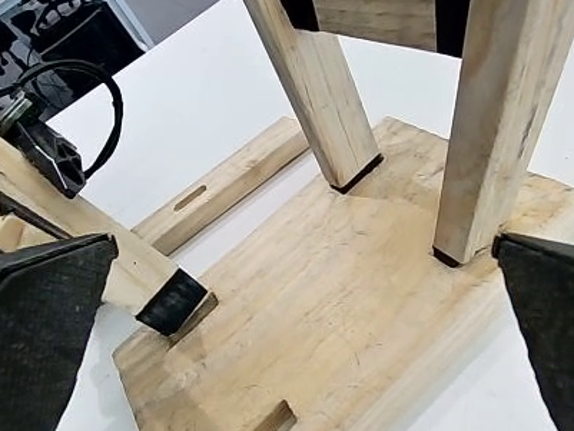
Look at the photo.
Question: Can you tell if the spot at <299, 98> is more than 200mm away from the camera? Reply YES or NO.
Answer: YES

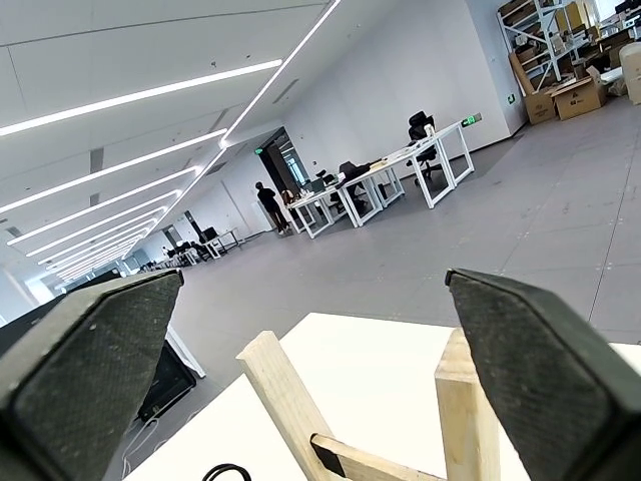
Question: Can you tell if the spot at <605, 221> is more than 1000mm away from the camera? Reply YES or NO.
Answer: YES

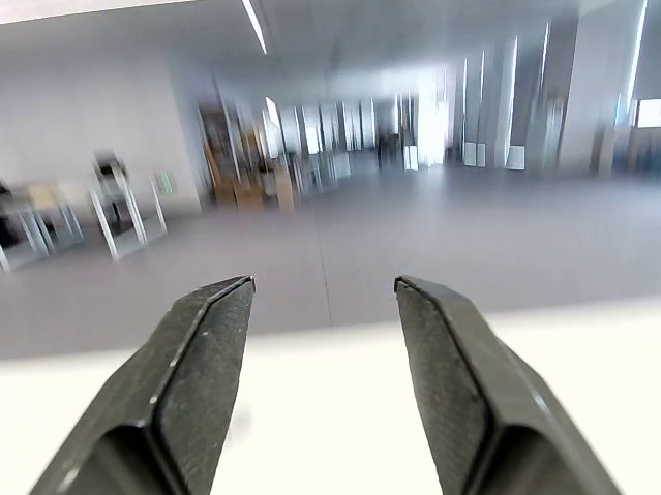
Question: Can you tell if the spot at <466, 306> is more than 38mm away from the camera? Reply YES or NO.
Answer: YES

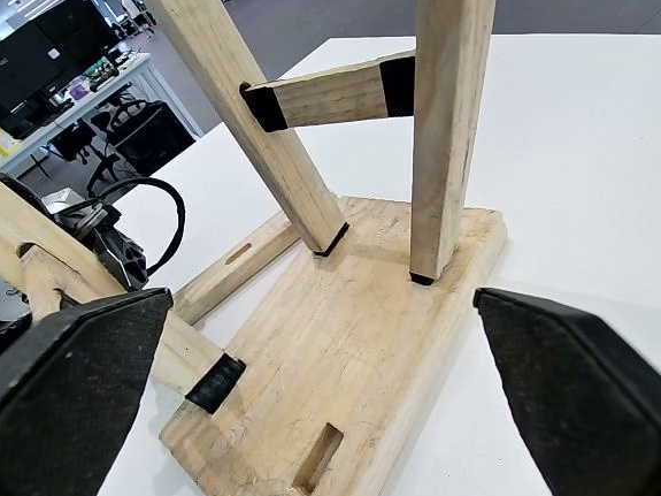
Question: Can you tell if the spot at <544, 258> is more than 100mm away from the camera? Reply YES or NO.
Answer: YES

